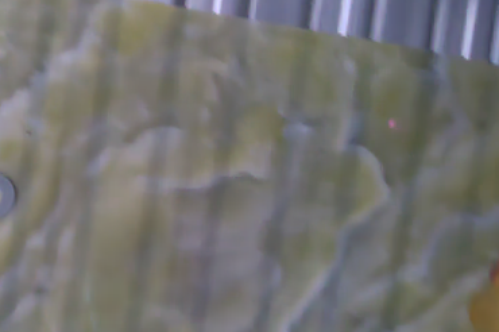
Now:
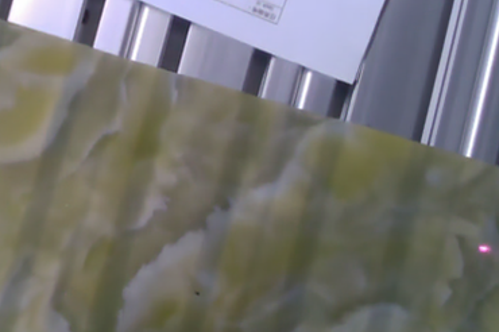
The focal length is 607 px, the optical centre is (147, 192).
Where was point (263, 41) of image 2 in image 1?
out of view
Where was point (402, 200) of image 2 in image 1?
[169, 50]
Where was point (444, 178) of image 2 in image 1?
[198, 30]
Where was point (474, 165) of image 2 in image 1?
[219, 18]
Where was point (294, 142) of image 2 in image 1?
[86, 15]
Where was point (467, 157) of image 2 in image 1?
[214, 12]
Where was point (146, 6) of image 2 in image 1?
out of view
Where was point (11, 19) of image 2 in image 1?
out of view
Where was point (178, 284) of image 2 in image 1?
[14, 127]
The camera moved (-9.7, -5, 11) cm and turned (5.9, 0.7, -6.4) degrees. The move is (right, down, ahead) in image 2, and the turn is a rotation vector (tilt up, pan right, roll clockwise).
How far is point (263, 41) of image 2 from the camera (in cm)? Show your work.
Match in image 1: out of view, so can't triangulate
Depth ≈ 27.5 cm
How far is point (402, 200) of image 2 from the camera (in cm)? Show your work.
Match in image 1: (169, 50)
Lens distortion: small
With the camera's turn undone = (169, 50) rotated by (-5.9, -0.7, 6.4) degrees = (173, 117)
Disparity in x = 173 − 402 = -229 px
Pixels from centre = 173 − 147 = 26 px
Depth = (focal length × move right − pixels from centre × move ahead) / disparity = (607 × (-9.7) − 26 × 11) / (-229) = (-5887.9 − 286) / (-229) = -6173.9 / (-229) = 27.0 cm
